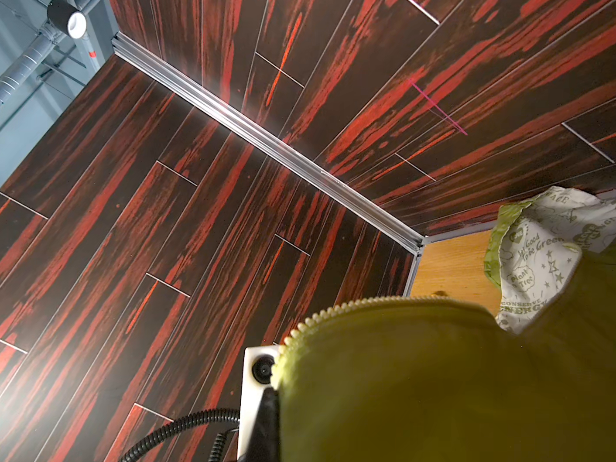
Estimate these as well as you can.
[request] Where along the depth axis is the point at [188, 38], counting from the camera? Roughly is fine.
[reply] About 593 mm.
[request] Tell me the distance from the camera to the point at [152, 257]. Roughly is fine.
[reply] Its depth is about 636 mm.
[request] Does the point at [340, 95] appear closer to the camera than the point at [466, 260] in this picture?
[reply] Yes.
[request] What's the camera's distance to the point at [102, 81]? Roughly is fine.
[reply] I'd say 663 mm.
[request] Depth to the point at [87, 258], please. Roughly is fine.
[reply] 583 mm, roughly.
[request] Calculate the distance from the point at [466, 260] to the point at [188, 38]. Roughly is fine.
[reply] Estimated: 751 mm.
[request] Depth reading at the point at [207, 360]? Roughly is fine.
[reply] The camera is 643 mm from the point at [207, 360].
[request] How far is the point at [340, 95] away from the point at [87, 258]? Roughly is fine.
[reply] Roughly 612 mm.
